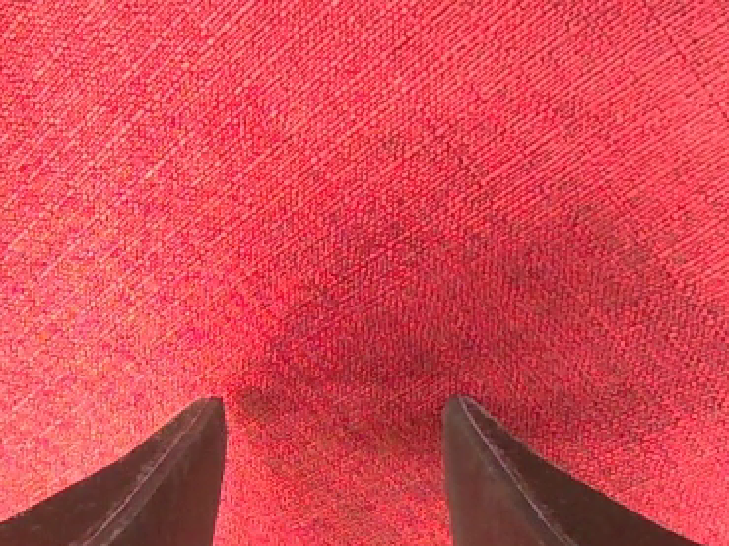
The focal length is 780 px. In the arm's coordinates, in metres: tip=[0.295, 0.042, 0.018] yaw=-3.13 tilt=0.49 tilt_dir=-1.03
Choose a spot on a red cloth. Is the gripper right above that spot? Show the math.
Red cloth: at (331, 131)
Spot straight below the gripper: (343, 394)
Gap right in the image ≈ -0.002 m
Gap up in the image ≈ 0.053 m
Image right, in the arm's axes = (cos(yaw), sin(yaw)) = (cos(-3.13), sin(-3.13)) = (-1.000, -0.012)
Image up, in the arm's axes = (-sin(yaw), cos(yaw)) = (0.012, -1.000)
Move = gap right · image right + gap up · image up = -0.002 · (-1.000, -0.012) + 0.053 · (0.012, -1.000) = (0.003, -0.053) m
New position = tip + move = (0.295, 0.042) + (0.003, -0.053) = (0.298, -0.011) m
Length of the move = √(0.003² + (-0.053)²) = 0.053 m
Lined up (within 0.02 m)? 0.053 ≥ 0.02, so no
